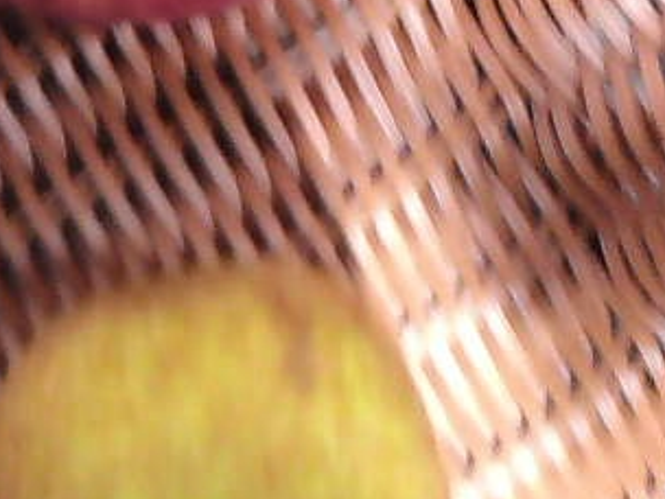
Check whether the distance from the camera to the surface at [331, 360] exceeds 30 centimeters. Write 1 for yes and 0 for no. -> 0
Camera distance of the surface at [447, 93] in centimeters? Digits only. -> 15.5
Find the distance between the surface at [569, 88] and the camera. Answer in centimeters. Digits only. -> 14.4
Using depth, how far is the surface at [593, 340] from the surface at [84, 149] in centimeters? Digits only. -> 8.6
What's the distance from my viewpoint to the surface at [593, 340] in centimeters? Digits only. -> 16.0
